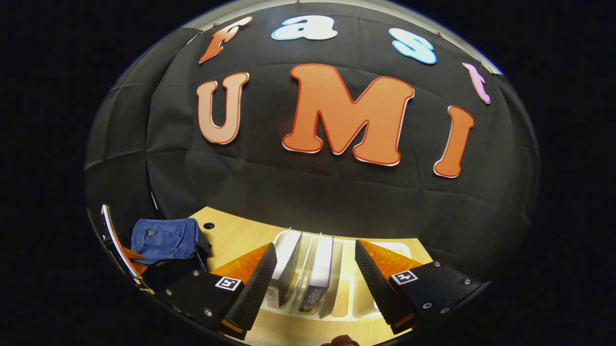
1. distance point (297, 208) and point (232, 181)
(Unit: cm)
29.6 centimeters
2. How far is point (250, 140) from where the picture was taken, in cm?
48.5 centimeters
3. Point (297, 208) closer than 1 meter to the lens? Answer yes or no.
yes
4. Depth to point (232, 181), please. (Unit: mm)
580 millimeters
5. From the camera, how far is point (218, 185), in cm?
60.8 centimeters
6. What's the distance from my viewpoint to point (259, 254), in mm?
115 millimeters
